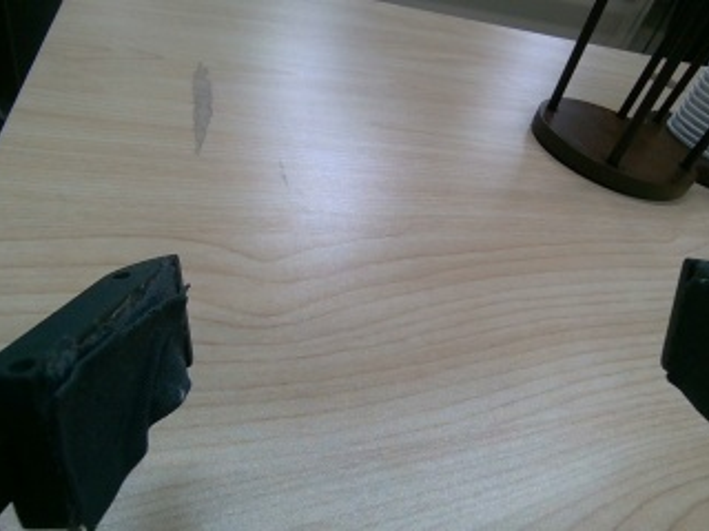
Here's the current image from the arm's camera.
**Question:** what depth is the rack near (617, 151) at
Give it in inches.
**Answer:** The depth is 10.6 inches.

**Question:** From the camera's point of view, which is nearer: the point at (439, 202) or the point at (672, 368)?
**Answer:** The point at (672, 368), I think.

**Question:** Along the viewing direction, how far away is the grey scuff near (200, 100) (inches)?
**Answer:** It's 9.5 inches away.

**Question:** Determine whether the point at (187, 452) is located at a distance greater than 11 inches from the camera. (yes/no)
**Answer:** no

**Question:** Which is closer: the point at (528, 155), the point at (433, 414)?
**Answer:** The point at (433, 414) is closest.

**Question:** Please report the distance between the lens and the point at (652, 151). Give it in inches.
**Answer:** About 11.9 inches.

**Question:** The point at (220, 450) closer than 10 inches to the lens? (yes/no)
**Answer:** yes

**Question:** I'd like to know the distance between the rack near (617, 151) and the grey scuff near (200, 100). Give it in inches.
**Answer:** Around 9.0 inches.

